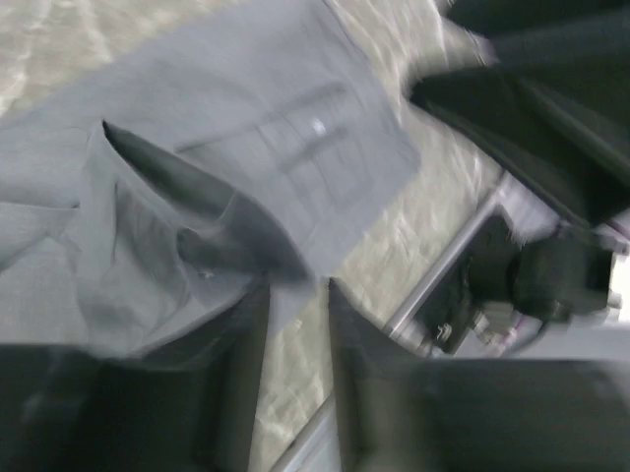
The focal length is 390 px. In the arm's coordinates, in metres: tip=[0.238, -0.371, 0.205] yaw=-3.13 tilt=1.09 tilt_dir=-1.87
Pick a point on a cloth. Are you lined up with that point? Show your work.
Cloth: at (254, 107)
Going straight down, the gripper lands at: (196, 284)
Offset right in the image ≈ 0.045 m
Offset up in the image ≈ 0.158 m
Image right, in the arm's axes = (cos(yaw), sin(yaw)) = (cos(-3.13), sin(-3.13)) = (-1.000, -0.012)
Image up, in the arm's axes = (-sin(yaw), cos(yaw)) = (0.012, -1.000)
Move = offset right × image right + offset up × image up = 0.045 × (-1.000, -0.012) + 0.158 × (0.012, -1.000) = (-0.043, -0.159) m
New position = tip + move = (0.238, -0.371) + (-0.043, -0.159) = (0.195, -0.530) m
Length of the move = √((-0.043)² + (-0.159)²) = 0.165 m
Lined up (within 0.02 m)? 0.165 ≥ 0.02, so no
